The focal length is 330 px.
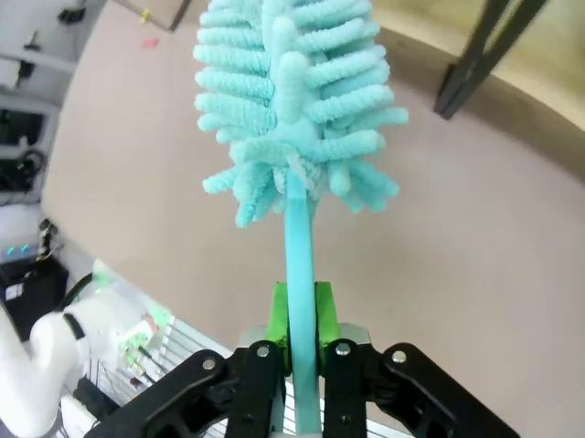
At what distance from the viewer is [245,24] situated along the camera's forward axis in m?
0.115

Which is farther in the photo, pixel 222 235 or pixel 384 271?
pixel 222 235

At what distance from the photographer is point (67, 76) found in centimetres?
158.6

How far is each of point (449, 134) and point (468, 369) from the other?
29.4 centimetres

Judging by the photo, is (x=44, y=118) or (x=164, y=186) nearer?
(x=164, y=186)

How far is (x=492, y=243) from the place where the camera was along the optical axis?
0.336 meters

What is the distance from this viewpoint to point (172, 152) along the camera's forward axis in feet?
1.449

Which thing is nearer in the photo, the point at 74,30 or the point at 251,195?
the point at 251,195

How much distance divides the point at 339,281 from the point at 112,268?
0.373 meters

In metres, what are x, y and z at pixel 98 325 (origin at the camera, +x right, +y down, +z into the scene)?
(-0.370, 0.191, 0.538)

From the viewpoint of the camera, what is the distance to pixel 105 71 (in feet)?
1.544

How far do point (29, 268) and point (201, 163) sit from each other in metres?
1.887

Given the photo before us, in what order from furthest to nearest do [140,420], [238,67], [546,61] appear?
[546,61]
[238,67]
[140,420]

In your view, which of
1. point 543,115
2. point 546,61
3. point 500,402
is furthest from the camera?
point 500,402

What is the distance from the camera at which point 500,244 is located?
333 mm

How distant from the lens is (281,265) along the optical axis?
1.351 ft

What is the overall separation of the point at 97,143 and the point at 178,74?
19.4 cm

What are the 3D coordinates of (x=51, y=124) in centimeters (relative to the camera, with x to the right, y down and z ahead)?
(-145.6, -61.1, 156.9)

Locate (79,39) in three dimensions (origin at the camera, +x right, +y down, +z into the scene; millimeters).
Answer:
(-1380, -1205, 1587)

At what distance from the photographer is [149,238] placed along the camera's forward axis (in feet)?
1.533

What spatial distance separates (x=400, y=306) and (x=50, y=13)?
2.889 metres

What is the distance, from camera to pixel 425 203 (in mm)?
355

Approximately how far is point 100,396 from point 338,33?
104.9cm
